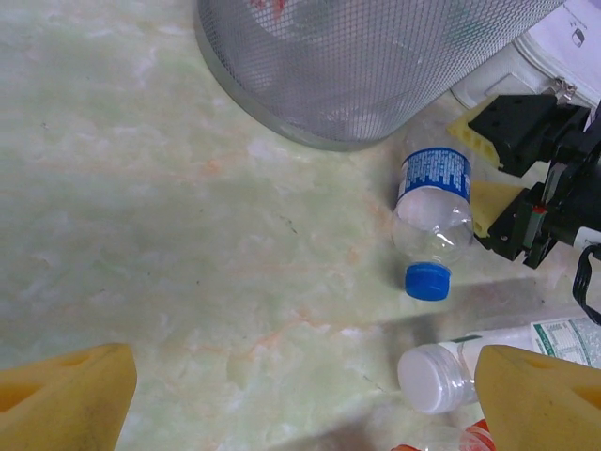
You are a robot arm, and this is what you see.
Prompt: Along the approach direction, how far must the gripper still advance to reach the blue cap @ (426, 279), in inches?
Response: 5.6 in.

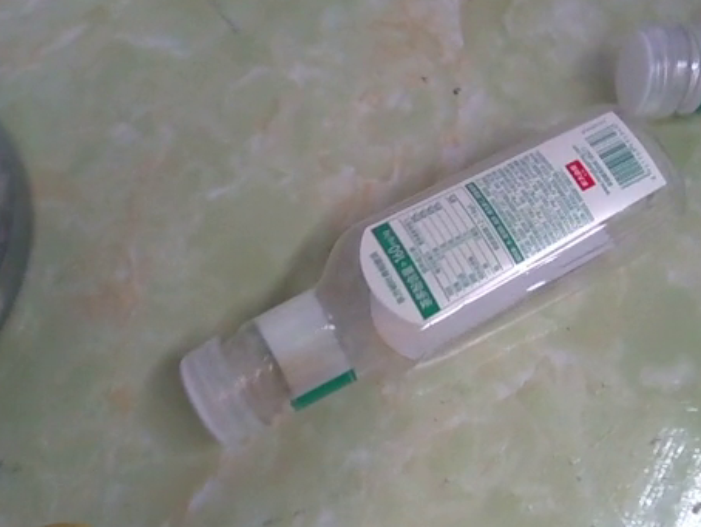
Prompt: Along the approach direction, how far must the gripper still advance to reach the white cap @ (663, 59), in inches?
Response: 8.9 in.

